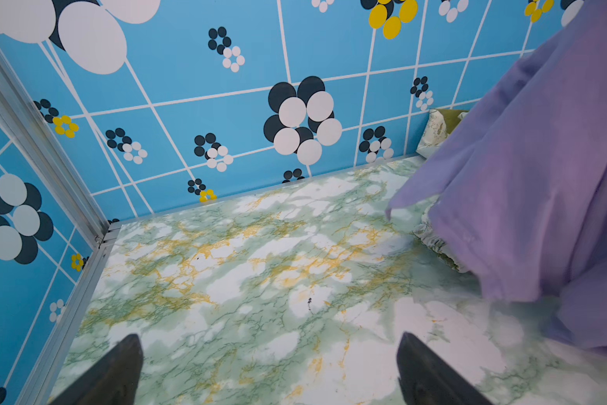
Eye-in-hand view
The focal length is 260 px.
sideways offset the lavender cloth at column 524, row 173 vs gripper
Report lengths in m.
Right by 0.223 metres.

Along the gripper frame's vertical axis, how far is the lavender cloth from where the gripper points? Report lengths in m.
Up by 0.006 metres.

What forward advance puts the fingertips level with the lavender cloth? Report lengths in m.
0.143 metres.

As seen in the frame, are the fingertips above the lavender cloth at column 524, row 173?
No.

